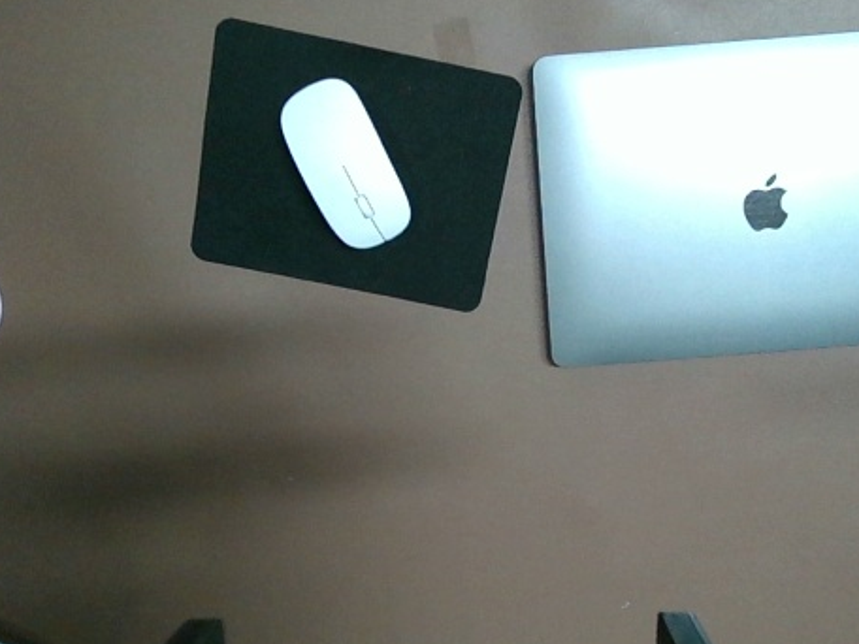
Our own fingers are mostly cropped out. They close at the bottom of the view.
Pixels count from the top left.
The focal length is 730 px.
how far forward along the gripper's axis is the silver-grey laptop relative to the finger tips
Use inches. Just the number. 13.6
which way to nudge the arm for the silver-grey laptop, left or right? right
